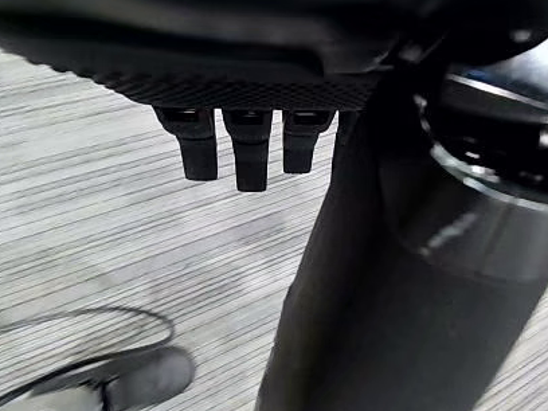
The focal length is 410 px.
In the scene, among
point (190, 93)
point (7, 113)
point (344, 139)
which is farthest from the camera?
point (7, 113)

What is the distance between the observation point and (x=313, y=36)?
59 millimetres

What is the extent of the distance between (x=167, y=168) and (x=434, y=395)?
0.56 metres

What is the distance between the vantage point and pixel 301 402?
85 mm

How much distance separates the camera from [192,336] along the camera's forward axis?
23.30 inches

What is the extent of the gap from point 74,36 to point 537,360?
918 mm

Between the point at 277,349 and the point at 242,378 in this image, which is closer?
the point at 277,349

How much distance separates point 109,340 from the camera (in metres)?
0.56

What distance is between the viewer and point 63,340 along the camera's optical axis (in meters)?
0.55

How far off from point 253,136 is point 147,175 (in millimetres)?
473

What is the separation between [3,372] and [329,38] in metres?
0.62

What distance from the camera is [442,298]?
63 mm

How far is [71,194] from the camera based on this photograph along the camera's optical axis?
1.841 ft

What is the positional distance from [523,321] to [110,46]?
0.260ft

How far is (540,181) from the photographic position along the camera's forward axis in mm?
59

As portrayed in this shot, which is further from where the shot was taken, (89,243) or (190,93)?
(89,243)

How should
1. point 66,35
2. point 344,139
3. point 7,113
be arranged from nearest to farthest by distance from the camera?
point 66,35 < point 344,139 < point 7,113

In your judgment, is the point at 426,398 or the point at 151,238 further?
the point at 151,238

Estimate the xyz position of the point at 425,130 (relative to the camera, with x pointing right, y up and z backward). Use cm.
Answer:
(2.2, 1.1, -5.9)

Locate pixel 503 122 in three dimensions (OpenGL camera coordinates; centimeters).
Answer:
(3.7, 1.3, -6.3)

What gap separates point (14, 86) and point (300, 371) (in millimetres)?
621

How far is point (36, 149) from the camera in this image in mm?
553

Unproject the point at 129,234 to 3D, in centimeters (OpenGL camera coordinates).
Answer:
(-20.0, -3.9, -57.9)
